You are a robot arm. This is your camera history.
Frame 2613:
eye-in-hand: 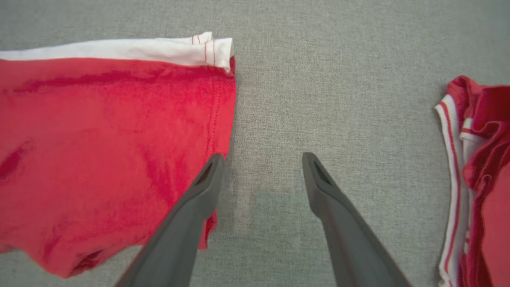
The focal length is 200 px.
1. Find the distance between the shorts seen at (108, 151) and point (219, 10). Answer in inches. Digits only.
6.1
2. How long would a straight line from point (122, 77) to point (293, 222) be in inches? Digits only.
6.6
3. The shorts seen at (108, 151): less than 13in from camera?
Yes
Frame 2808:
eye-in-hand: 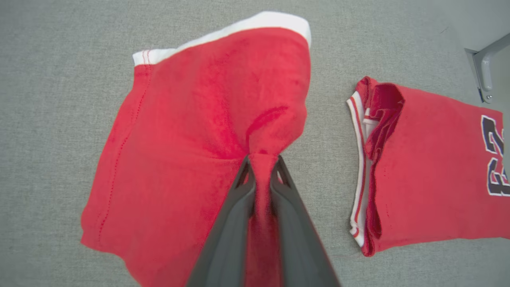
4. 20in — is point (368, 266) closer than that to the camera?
Yes
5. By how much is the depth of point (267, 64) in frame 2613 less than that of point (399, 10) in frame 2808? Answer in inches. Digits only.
4.5
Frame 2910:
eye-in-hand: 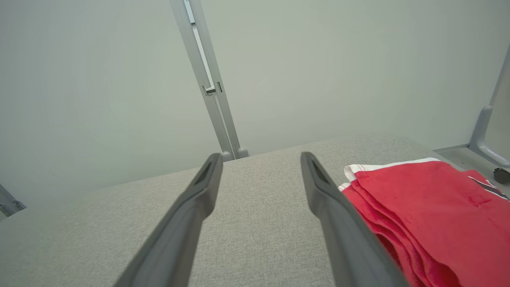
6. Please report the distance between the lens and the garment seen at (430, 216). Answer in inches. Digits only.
7.0
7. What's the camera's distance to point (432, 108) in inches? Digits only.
29.5
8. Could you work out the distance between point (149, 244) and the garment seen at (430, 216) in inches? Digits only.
9.1
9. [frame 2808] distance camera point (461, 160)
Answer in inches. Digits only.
7.8
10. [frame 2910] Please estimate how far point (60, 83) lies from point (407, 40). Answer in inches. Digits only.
45.6
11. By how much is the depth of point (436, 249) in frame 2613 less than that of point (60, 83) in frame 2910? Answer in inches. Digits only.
18.8
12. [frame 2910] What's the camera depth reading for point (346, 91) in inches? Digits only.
27.7
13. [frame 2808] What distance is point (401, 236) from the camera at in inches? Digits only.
6.9
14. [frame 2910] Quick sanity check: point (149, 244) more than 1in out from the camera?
Yes
